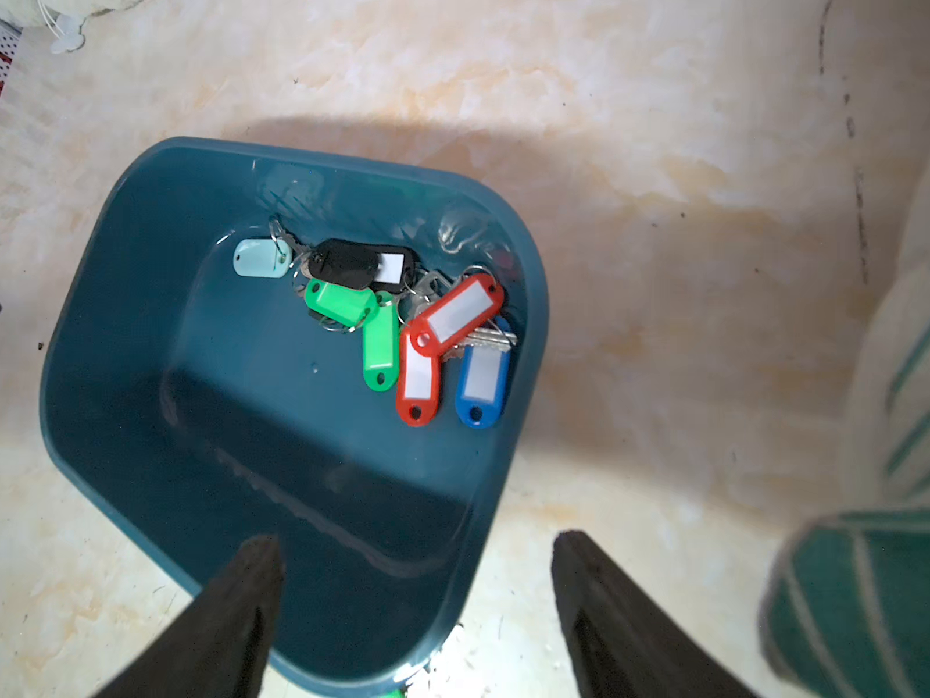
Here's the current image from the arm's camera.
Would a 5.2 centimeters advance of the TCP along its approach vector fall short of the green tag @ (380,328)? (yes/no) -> Yes.
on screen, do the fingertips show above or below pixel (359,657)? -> The fingertips appear above pixel (359,657) in the photo.
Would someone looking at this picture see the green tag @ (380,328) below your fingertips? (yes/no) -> No.
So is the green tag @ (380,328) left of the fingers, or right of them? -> The green tag @ (380,328)? left.
